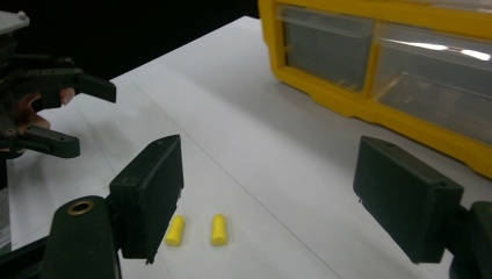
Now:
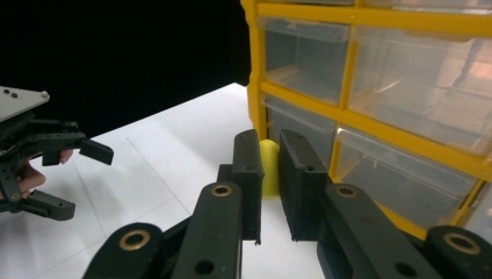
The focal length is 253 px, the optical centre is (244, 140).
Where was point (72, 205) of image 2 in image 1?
[75, 139]
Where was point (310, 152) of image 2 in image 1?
on the gripper
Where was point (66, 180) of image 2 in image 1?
[75, 127]
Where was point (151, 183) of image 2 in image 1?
[162, 123]
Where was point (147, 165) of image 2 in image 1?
[157, 107]
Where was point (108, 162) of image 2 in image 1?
[113, 99]
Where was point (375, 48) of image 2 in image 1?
out of view
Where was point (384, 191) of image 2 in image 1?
[432, 107]
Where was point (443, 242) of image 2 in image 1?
on the gripper
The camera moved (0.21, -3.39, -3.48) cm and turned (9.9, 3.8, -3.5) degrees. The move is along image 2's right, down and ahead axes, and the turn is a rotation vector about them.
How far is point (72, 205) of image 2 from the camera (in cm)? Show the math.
In image 1: (75, 139)
Lens distortion: small
Corrected for the turn = (75, 139) rotated by (-9.9, -3.8, 3.5) degrees = (46, 173)
Disparity in y = 173 - 205 = -32 px
Pixels from centre = 173 - 140 = 33 px
Depth = (focal length · move down - pixels from centre · move ahead) / disparity = (253 · (-3.39) - 33 · (-3.48)) / (-32) = (-857.67 - (-114.84)) / (-32) = -742.83 / (-32) = 23.2 cm
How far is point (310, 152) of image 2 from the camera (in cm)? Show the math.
In image 1: it moves with the camera, so can't triangulate
Depth by eye ≈ 8.7 cm
